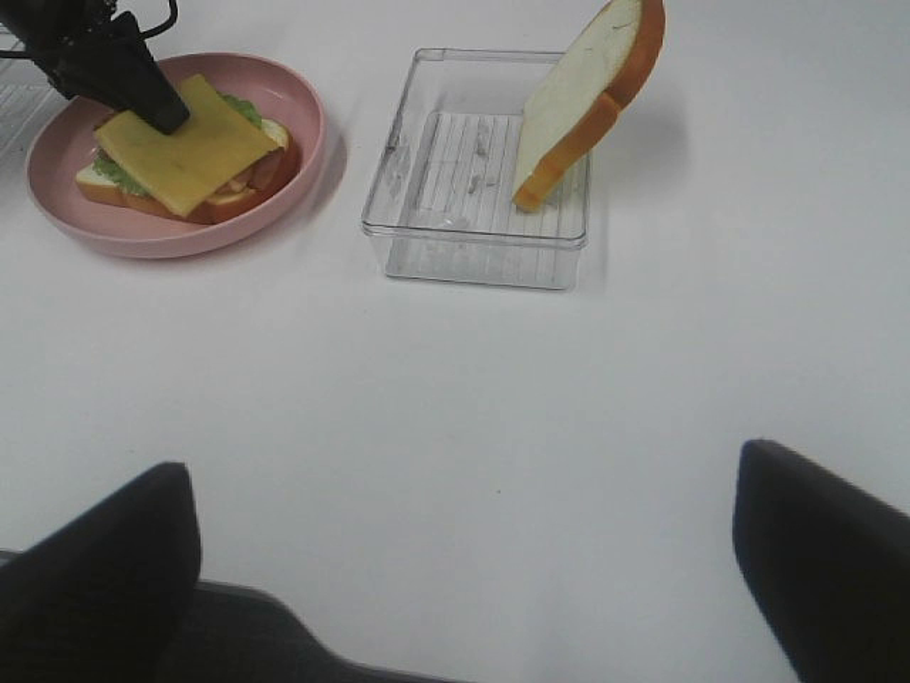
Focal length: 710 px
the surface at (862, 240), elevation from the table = 0.0 cm
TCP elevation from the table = 22.2 cm
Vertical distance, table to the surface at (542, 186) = 2.5 cm
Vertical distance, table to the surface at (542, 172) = 3.5 cm
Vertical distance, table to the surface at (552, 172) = 3.6 cm
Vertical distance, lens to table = 33.6 cm
